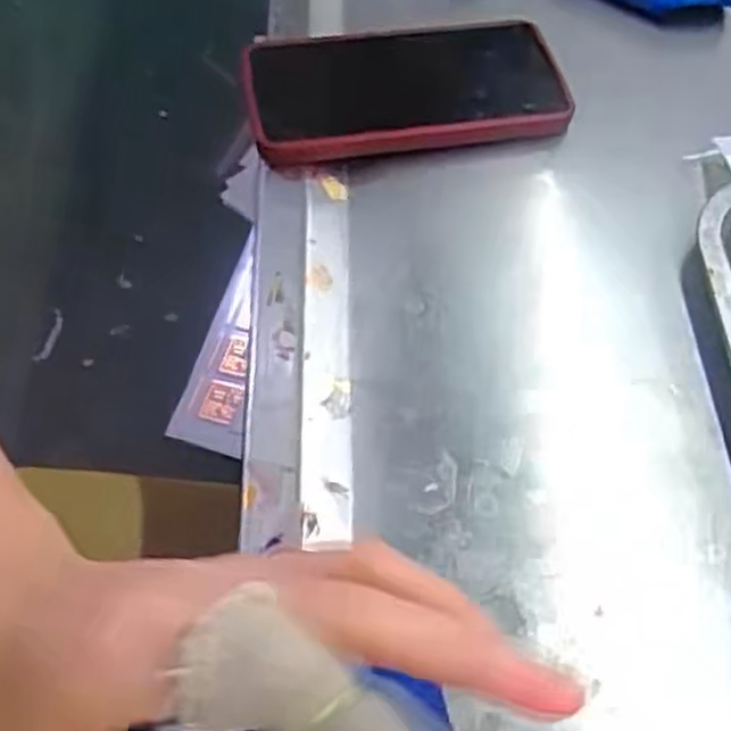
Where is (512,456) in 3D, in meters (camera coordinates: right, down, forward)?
(0.061, 0.037, 0.368)

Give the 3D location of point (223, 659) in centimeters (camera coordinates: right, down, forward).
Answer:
(-2.9, 6.1, 18.6)

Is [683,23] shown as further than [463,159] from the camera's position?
Yes

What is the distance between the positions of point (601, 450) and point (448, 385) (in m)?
0.069

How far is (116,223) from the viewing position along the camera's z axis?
52.55 inches

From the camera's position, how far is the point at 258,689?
186 millimetres

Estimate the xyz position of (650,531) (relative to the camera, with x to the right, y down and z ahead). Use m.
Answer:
(0.112, 0.065, 0.352)

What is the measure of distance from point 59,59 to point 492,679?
1.776 metres

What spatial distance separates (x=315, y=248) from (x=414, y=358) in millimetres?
73

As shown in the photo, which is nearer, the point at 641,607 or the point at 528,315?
the point at 641,607

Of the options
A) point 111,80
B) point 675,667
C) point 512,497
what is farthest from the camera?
point 111,80

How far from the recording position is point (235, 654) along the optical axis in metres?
0.187

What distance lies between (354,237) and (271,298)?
60 millimetres

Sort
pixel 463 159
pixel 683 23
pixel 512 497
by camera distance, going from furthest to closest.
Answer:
1. pixel 683 23
2. pixel 463 159
3. pixel 512 497

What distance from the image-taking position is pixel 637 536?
35.0 centimetres

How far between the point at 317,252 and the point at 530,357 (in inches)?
4.34

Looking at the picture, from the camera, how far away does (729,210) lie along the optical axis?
0.419 metres

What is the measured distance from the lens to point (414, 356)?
0.393 m

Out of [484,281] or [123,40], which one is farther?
[123,40]

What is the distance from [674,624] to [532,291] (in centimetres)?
15.8

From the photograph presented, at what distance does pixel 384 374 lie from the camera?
1.274 feet

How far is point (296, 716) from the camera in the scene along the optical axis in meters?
0.186

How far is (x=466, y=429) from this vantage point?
1.229 ft
